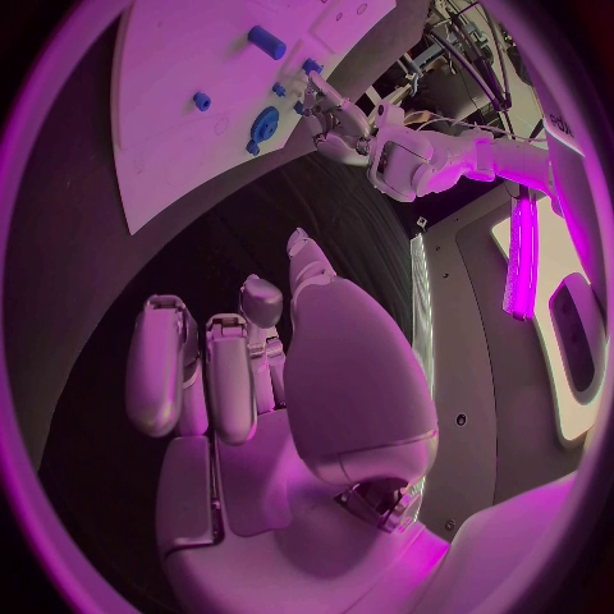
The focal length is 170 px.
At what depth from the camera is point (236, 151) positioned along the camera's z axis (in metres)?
0.239

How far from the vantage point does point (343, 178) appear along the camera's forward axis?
155.9 cm

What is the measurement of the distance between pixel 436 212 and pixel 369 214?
1.619 m

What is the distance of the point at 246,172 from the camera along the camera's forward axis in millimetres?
348

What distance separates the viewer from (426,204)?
213.9cm

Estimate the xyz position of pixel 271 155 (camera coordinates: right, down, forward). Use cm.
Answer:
(-8.1, -32.1, 38.4)

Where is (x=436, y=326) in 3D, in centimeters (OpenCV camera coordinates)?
(134.5, 15.5, 141.5)

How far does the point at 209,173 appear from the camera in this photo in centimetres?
22.2

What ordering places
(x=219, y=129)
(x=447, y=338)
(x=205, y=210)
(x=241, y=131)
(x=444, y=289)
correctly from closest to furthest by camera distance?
(x=219, y=129) → (x=241, y=131) → (x=205, y=210) → (x=447, y=338) → (x=444, y=289)

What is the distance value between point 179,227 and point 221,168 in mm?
119

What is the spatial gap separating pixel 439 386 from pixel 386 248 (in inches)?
49.21

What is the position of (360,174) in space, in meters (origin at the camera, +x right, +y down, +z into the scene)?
(0.734, -1.358, 1.883)

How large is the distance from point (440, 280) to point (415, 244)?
2.911 feet

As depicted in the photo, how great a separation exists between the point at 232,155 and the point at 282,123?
5.21 inches

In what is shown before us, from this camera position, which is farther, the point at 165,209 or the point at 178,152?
the point at 165,209

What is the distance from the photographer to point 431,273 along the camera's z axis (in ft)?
6.051

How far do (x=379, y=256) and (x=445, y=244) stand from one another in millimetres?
1328

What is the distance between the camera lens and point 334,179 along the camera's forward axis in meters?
1.438

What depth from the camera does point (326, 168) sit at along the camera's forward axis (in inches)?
55.21

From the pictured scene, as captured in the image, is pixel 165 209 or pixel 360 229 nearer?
pixel 165 209

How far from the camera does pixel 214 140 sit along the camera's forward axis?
0.575 feet

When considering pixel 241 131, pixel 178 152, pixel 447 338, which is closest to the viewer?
pixel 178 152
